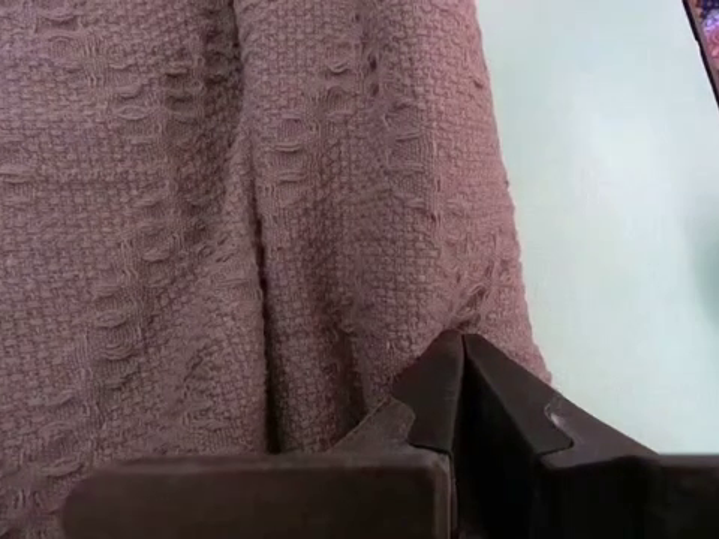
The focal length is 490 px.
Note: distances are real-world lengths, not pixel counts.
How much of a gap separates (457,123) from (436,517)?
0.087m

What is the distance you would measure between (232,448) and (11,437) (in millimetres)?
47

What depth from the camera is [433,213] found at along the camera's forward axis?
101 mm

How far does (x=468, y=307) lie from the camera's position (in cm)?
10.6

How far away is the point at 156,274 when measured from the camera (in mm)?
121

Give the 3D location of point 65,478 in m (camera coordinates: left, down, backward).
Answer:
(0.065, 0.047, -0.114)

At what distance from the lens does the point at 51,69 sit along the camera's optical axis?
0.122 metres

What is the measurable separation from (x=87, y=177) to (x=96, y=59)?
29 millimetres

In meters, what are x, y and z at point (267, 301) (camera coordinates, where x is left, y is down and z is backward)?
(0.021, 0.008, -0.117)

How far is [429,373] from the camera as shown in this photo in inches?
3.27

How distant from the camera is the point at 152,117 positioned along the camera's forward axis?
12.5cm

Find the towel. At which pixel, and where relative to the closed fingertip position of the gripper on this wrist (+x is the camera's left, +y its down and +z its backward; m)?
(198, 210), offset (0.062, -0.035, -0.019)

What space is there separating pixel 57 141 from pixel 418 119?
0.276 feet

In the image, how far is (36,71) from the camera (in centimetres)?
12.1

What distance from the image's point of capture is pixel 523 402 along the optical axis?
7.0 cm
